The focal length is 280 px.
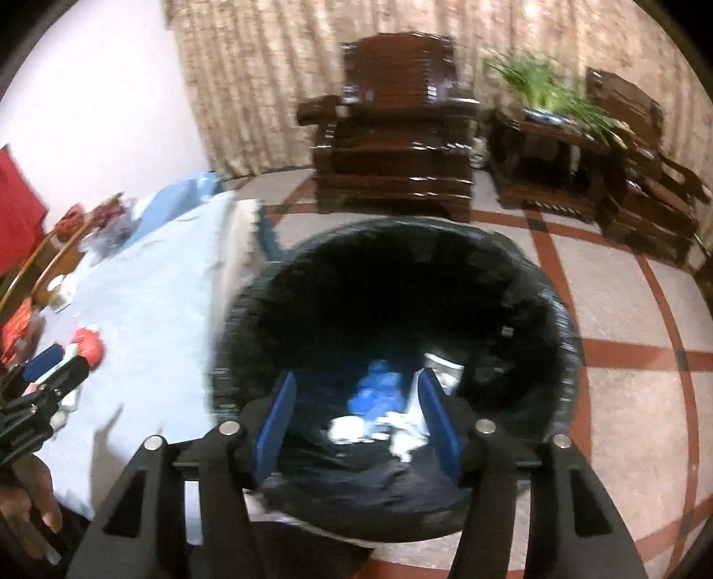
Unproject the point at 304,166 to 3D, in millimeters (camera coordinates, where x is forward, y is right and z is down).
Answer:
(2096, -447, -1162)

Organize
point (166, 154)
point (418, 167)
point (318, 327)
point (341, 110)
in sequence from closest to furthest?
point (318, 327), point (418, 167), point (341, 110), point (166, 154)

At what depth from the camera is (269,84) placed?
1.580 meters

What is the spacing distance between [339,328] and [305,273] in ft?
0.329

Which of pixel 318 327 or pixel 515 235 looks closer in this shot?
pixel 318 327

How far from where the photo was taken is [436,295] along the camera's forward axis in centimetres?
35.8

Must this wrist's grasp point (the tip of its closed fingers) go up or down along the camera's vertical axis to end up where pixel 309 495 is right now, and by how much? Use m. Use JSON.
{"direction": "down", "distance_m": 0.093}

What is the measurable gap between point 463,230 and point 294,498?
1.052 ft

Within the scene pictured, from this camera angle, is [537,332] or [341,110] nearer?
[537,332]

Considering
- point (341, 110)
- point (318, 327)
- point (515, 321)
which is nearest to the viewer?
point (515, 321)

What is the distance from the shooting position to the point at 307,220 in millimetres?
1426

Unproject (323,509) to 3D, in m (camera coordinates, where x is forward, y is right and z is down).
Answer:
(0.142, -0.022, 0.135)

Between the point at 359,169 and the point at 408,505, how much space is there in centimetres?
130.0

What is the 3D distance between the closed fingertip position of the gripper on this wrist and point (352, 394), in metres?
0.292

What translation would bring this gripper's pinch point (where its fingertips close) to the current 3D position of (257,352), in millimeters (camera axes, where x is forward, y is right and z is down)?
(139, -103, 14)

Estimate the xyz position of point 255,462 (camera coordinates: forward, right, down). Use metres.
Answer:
(0.063, -0.028, 0.044)

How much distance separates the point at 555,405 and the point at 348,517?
0.570ft

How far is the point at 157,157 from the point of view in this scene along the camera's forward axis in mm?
1613

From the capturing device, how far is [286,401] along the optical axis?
98 mm

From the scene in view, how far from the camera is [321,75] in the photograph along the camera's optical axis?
1495mm

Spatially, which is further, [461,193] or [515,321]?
[461,193]

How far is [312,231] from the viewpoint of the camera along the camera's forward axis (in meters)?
1.339

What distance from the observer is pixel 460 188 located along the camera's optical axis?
1.095 m

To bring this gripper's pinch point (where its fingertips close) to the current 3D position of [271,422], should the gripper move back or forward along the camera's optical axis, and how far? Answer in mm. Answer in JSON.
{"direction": "back", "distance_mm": 49}

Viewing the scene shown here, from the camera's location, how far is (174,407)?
9.05 inches

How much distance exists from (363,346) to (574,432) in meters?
0.649

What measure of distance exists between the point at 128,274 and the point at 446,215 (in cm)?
130.1
